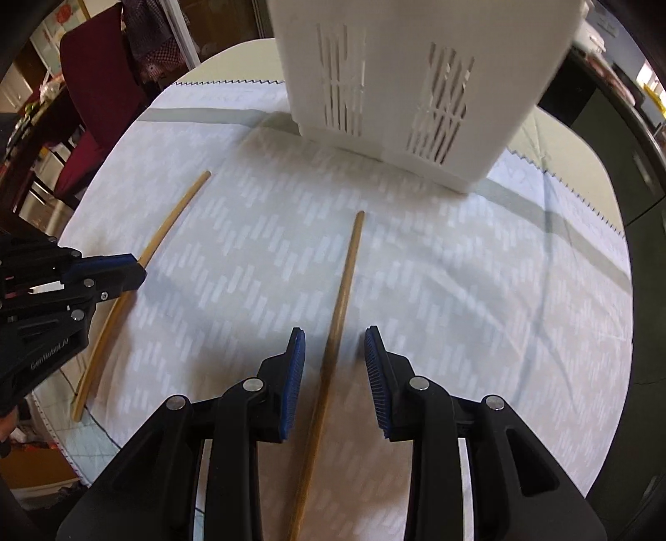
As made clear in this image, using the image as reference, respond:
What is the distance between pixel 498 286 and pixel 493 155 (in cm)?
7.8

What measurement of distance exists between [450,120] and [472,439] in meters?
0.139

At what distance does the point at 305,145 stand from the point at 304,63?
7.0 centimetres

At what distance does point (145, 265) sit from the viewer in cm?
14.6

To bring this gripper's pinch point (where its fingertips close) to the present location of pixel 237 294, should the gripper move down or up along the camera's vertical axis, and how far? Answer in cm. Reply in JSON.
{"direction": "up", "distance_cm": 2.5}

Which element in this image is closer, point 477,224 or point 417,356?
point 417,356

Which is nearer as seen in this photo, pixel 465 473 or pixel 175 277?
pixel 465 473

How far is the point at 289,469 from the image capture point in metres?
0.109

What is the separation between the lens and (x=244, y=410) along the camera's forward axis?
6.3cm

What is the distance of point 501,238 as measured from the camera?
14.3 centimetres

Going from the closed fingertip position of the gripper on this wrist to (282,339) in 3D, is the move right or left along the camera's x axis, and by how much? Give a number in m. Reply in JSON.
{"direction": "left", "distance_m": 0.026}

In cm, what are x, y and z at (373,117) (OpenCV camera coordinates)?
(2.5, -9.0, 12.7)

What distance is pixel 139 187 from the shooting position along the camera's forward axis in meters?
0.170

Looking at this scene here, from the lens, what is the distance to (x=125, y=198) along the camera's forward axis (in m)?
0.168

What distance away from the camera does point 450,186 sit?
0.151 meters

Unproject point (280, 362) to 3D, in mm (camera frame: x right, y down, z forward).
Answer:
(-18, 32, 90)

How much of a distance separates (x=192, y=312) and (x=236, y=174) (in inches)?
3.92

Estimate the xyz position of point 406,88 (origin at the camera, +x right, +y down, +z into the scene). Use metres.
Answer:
(0.037, -0.092, 0.098)

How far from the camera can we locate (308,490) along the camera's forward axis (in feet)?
0.340

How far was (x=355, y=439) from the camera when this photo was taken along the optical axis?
11.3 centimetres

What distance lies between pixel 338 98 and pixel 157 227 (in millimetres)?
152

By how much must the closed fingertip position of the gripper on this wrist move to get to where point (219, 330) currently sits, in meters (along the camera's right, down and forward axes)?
(-0.063, -0.005, 0.004)

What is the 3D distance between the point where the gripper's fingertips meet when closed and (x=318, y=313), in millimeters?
18

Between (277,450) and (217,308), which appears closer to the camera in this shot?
(277,450)

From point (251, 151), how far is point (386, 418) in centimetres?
18.7
